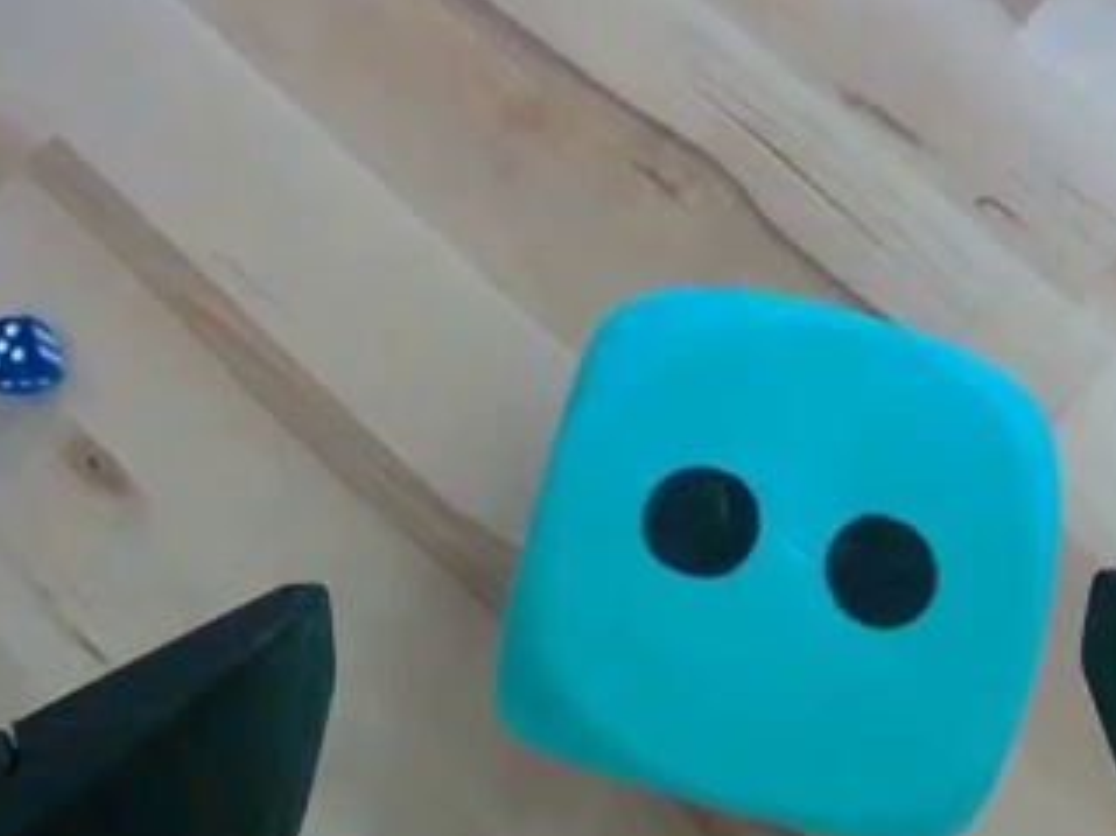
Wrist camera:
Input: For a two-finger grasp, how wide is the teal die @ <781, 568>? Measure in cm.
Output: 7.9 cm, roughly.
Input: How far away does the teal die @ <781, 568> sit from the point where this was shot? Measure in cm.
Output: Depth: 17.2 cm.
